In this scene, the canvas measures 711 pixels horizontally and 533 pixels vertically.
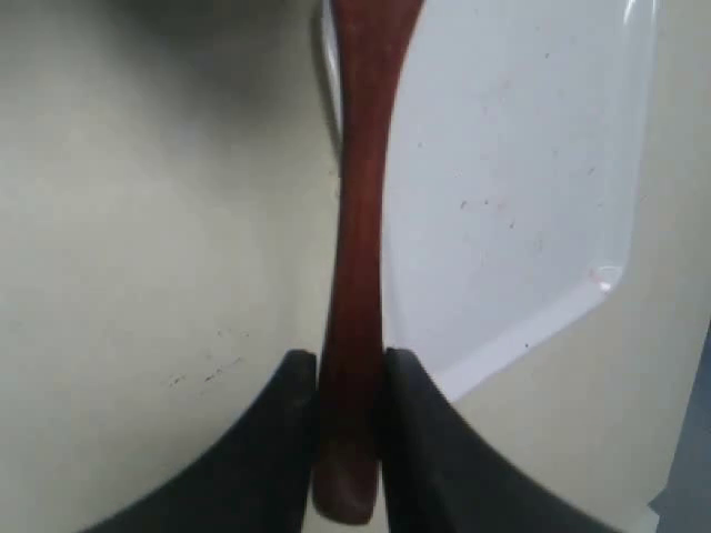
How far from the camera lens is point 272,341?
250 mm

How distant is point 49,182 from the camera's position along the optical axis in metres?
0.176

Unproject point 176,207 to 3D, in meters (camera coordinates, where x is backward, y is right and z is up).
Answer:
(-0.201, -0.065, 0.013)

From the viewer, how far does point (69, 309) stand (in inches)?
7.69

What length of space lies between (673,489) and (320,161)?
84.5cm

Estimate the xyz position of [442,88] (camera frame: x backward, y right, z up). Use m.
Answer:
(-0.242, 0.039, 0.068)

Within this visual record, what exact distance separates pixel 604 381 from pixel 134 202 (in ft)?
1.331

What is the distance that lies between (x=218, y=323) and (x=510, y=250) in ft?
0.561

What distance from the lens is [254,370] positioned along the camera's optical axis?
25.1cm

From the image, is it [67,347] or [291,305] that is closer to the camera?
[67,347]

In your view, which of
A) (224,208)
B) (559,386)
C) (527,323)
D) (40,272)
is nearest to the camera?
(40,272)

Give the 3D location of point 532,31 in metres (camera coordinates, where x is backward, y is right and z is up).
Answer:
(-0.256, 0.083, 0.098)

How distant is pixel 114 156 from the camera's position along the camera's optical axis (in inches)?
7.20

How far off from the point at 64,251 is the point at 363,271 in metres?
0.131

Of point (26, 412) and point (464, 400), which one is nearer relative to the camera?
point (26, 412)

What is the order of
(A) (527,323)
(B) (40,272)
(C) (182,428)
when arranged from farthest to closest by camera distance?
(A) (527,323), (C) (182,428), (B) (40,272)

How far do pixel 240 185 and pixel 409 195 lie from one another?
84 millimetres

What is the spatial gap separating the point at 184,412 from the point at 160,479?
0.116 feet

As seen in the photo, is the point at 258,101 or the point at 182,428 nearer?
the point at 258,101

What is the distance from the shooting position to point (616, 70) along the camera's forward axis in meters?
0.298

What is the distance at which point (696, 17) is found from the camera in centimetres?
32.1

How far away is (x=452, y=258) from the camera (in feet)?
0.955

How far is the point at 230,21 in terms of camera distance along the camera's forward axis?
0.185 meters
